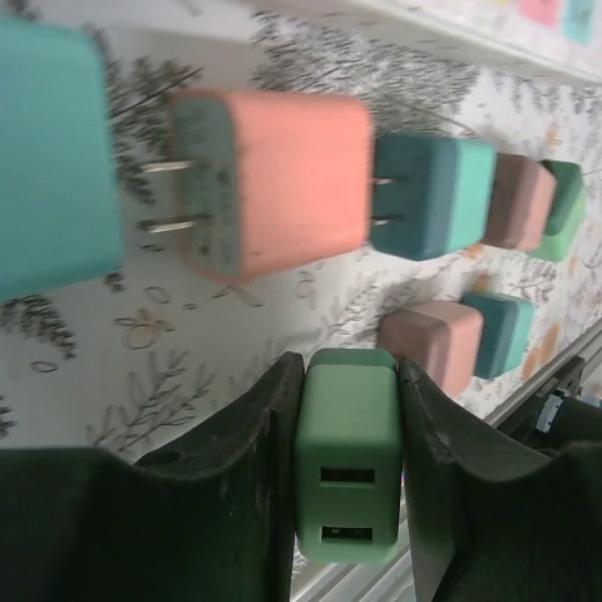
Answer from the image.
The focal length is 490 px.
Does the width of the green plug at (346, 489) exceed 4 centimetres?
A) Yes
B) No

B)

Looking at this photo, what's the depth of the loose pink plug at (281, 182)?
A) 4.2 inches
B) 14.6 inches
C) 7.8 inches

A)

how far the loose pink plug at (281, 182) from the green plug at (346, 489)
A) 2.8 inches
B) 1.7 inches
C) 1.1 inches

A)

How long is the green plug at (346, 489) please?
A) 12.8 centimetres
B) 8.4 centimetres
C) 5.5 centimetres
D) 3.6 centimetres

C)

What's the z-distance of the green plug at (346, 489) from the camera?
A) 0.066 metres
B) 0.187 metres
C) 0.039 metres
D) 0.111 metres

D)

